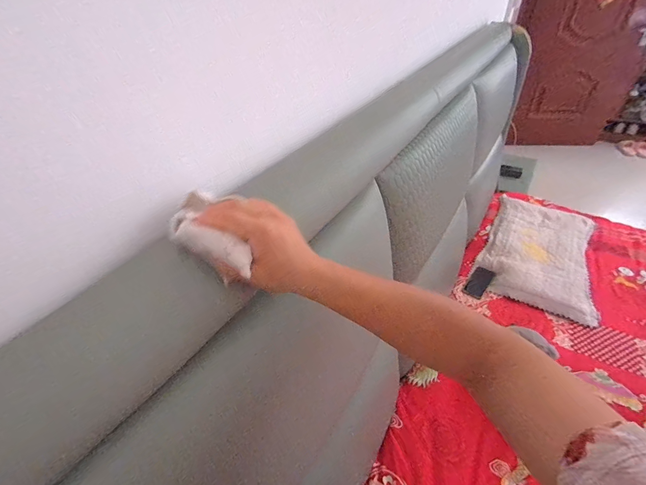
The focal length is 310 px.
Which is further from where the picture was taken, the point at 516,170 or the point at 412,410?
the point at 516,170

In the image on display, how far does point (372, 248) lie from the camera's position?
637 millimetres

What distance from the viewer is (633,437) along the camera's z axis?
8.32 inches

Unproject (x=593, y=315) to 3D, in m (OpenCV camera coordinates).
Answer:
(0.953, 0.257, 1.109)

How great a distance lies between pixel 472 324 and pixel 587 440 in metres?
0.121

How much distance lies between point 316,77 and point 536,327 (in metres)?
1.572

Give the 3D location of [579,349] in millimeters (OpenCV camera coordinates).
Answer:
(844, 352, 1032)

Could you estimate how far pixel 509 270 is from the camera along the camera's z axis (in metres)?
1.235

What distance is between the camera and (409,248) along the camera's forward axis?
703mm

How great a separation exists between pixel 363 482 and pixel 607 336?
939 millimetres

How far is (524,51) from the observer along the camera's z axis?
4.398 feet

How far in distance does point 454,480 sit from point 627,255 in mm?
1247

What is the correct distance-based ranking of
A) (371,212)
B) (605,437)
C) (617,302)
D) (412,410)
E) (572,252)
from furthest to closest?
(572,252), (617,302), (412,410), (371,212), (605,437)

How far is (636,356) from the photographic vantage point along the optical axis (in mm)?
1001

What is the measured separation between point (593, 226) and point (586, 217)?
54 mm

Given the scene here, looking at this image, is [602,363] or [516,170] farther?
[516,170]

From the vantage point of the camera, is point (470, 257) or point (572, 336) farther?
point (470, 257)

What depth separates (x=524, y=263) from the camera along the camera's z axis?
4.137 ft

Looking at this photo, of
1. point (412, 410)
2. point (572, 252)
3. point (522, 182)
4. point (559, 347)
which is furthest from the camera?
point (522, 182)

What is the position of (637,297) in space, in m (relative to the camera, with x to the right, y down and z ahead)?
(1.187, 0.206, 1.185)

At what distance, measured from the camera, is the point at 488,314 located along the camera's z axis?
3.734 ft

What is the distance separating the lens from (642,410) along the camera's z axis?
2.917 feet

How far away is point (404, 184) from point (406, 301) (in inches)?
13.47
